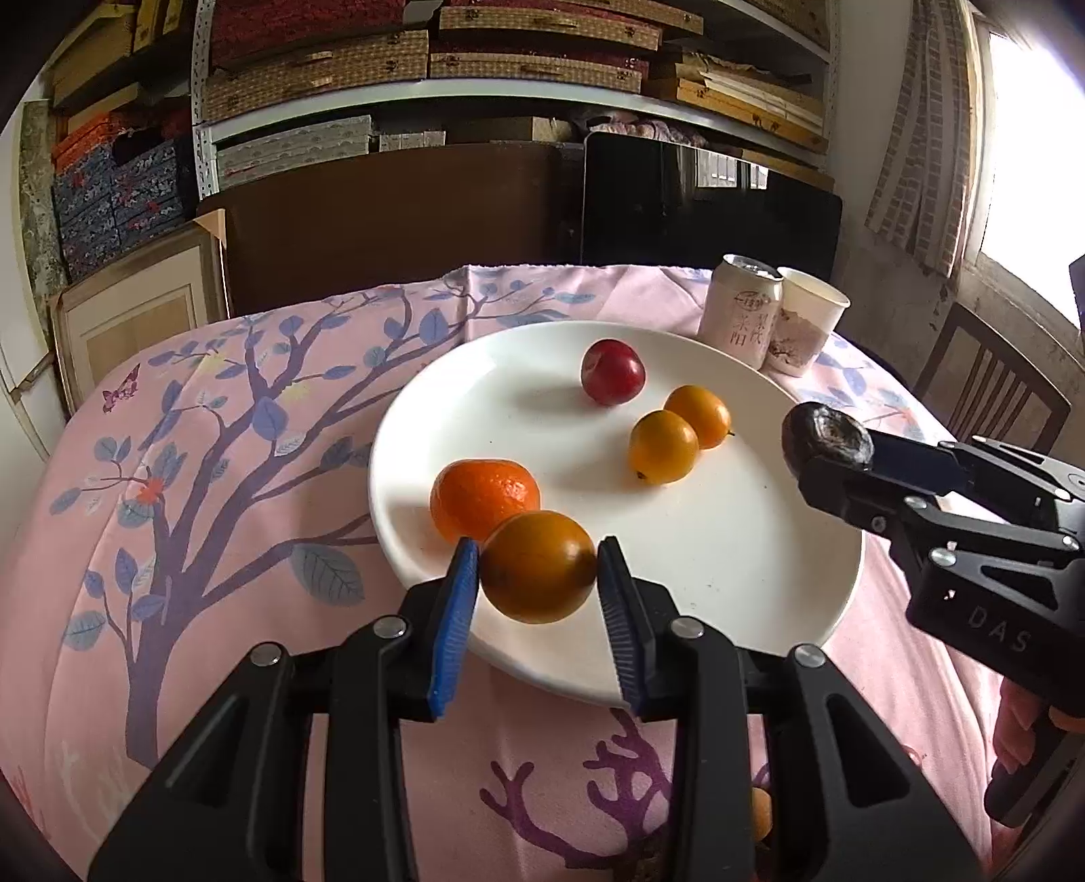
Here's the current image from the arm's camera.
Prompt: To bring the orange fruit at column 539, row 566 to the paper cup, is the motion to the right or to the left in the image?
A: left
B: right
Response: B

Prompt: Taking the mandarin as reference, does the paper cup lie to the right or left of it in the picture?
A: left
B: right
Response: B

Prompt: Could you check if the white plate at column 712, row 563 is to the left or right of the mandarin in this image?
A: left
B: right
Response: B

